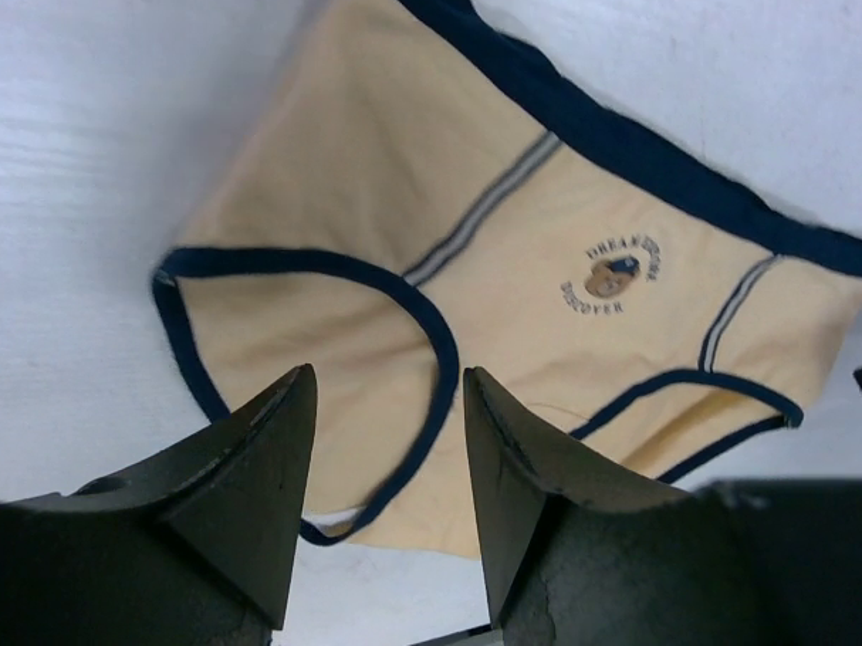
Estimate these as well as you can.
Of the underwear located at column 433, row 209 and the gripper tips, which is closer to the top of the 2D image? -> the underwear located at column 433, row 209
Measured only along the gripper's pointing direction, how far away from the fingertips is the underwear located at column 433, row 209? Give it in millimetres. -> 56 mm
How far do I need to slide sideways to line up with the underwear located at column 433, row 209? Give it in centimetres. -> 1.2 cm to the right
